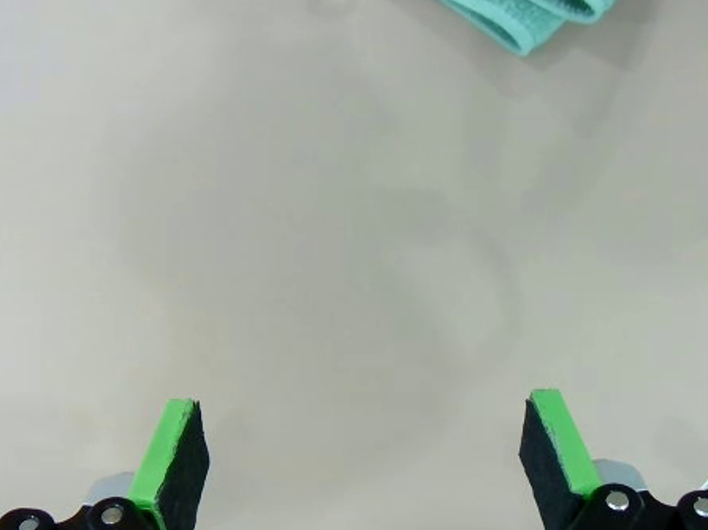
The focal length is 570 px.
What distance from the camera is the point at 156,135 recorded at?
0.310 meters

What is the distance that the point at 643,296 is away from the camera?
28.1 cm

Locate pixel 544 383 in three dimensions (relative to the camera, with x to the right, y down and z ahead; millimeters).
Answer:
(102, 64, 294)

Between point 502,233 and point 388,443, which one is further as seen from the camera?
point 388,443

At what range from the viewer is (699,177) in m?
0.270

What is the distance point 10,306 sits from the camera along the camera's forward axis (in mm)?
338

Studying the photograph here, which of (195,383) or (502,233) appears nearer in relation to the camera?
(502,233)

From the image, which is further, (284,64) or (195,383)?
(195,383)

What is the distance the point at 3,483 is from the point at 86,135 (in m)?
0.269

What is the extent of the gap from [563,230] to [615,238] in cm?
2.9

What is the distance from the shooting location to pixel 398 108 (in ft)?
0.949

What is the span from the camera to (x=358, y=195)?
0.297 metres

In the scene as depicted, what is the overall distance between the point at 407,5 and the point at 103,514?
27.4 centimetres

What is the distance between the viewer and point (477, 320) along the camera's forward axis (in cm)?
29.6

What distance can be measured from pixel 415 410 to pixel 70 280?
222mm

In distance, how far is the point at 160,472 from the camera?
10.9cm

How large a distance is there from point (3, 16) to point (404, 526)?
16.60 inches

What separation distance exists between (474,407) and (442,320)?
52 mm

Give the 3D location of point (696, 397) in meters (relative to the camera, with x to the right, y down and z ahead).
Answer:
(0.195, 0.077, 0.283)

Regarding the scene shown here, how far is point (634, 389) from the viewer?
0.287m

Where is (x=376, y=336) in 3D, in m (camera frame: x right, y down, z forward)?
(0.012, 0.038, 0.304)
